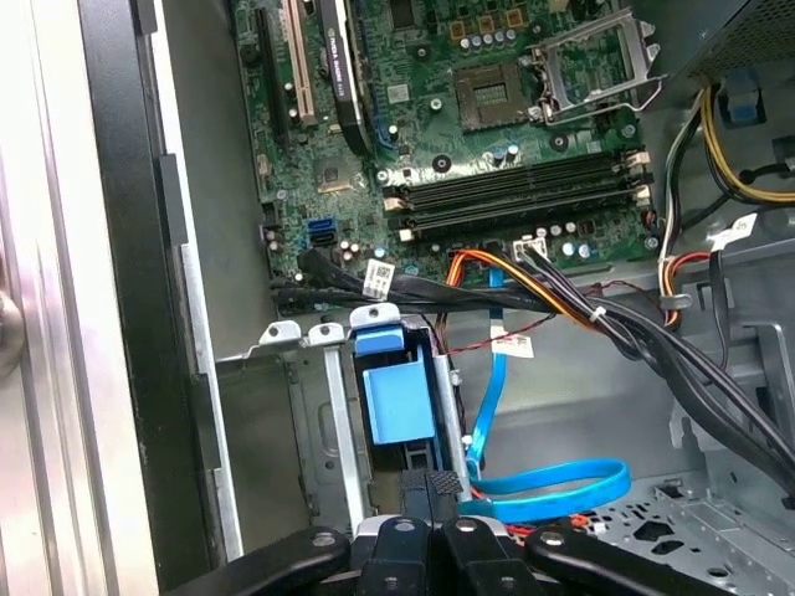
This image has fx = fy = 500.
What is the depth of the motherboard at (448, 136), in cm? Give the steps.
Actual size ~ 24.7 cm
Endpoints: (253, 142), (640, 132)
Size in the image = sqrt((640 - 253)**2 + (142 - 132)**2) = 387 px
Depth = focal length * actual size / size in the image = 500 * 24.7 / 387 = 31.9 cm
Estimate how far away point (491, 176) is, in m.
0.305
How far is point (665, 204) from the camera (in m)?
0.305
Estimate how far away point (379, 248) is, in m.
0.308
